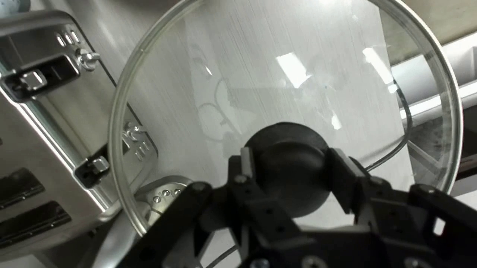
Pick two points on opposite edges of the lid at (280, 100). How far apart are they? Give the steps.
Actual span ≈ 25.8 cm
Endpoints: (109, 124), (454, 76)
Apparent span = √((454 − 109)² + (124 − 76)²) = 348 px
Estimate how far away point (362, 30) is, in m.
0.420
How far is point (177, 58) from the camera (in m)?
0.442
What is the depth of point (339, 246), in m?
0.090
